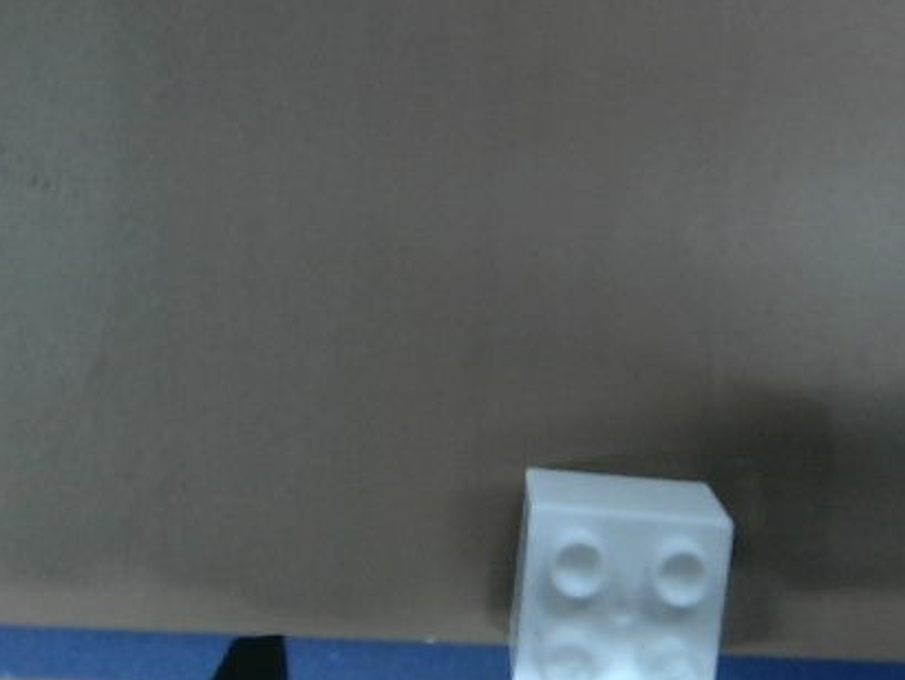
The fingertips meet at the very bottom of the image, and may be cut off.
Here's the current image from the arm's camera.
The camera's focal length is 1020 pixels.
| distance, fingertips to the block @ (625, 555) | 1.7 centimetres. |
